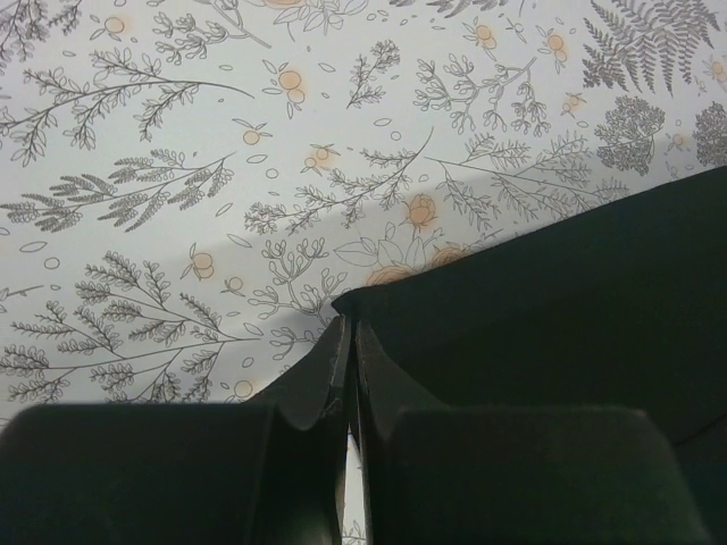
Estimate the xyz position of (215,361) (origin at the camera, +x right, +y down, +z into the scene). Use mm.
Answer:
(-71, 43, 228)

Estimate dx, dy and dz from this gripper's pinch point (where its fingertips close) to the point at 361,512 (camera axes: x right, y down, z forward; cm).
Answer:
(0.2, 1.7, -8.4)

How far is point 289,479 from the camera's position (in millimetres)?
44

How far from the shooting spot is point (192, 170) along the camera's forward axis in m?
0.234

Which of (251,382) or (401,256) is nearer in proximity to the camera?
(251,382)

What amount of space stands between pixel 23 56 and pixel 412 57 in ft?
0.693

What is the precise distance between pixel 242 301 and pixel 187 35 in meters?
0.148

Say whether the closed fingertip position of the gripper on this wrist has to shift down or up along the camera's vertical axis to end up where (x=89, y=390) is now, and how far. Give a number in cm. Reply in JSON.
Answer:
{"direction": "down", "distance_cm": 3.6}

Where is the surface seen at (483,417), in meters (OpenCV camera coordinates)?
(0.010, 0.011, 0.033)

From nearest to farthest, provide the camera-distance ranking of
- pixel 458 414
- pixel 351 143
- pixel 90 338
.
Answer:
pixel 458 414 < pixel 90 338 < pixel 351 143

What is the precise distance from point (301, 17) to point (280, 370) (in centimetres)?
20.4

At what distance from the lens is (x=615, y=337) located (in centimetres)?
26.7

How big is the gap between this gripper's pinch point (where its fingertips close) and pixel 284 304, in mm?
98

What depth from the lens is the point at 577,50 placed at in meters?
0.315

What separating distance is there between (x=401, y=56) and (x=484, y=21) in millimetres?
70

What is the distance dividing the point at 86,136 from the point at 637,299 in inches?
12.73

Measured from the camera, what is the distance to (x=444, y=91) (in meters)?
0.282

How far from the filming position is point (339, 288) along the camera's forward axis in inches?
9.82

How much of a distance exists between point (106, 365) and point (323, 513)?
18.7 centimetres

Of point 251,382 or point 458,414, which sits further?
point 251,382

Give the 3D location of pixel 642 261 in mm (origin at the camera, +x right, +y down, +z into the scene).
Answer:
(180, -9, 275)

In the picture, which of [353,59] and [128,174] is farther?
[353,59]

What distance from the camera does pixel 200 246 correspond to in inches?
9.11

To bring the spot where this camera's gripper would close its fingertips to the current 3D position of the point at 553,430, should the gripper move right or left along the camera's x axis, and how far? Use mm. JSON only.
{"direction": "right", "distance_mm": 16}

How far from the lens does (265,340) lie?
23.5cm

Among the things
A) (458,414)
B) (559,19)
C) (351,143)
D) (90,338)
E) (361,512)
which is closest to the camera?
(458,414)

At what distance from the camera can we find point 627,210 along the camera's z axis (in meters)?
0.293
